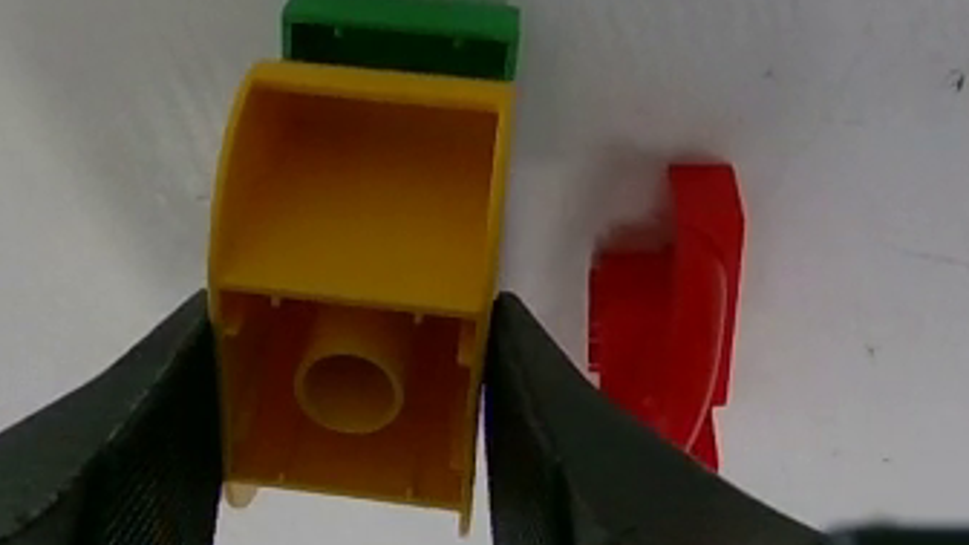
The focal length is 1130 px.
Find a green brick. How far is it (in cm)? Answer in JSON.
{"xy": [399, 33], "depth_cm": 15.0}
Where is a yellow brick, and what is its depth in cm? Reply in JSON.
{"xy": [356, 275], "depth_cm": 12.7}
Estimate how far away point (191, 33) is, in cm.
16.7
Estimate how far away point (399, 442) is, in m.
0.140
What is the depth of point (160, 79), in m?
0.171
